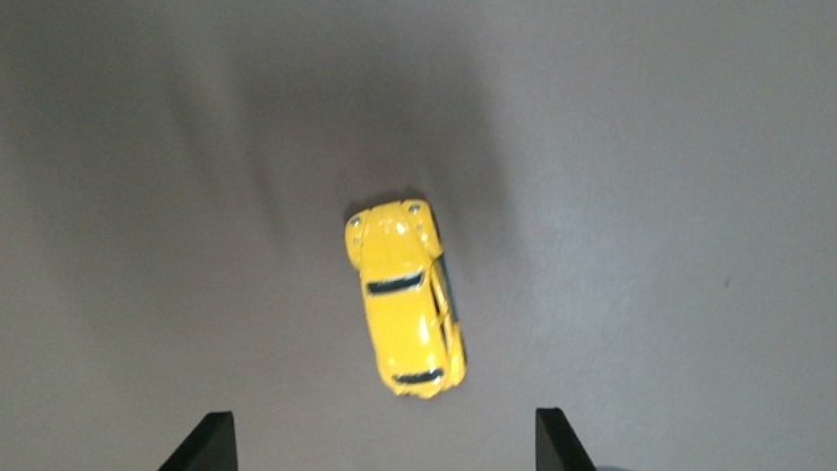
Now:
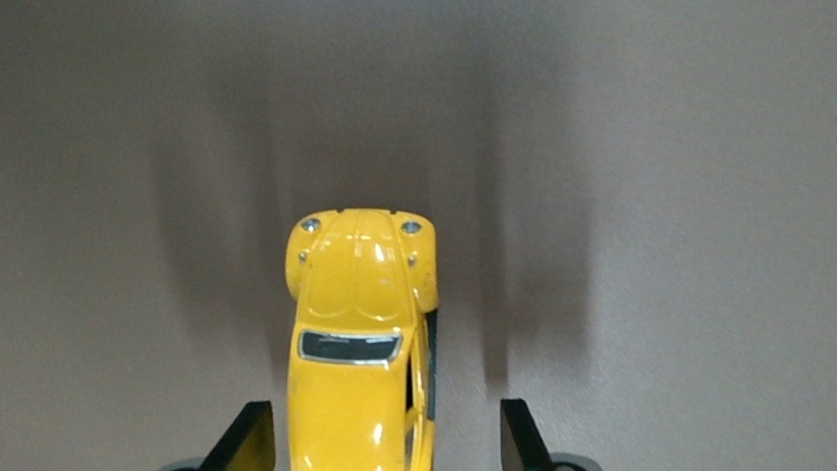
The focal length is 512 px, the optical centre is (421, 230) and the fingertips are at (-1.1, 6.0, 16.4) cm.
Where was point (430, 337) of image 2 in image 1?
[443, 270]
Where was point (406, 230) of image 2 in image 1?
[412, 210]
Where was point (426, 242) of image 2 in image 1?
[425, 214]
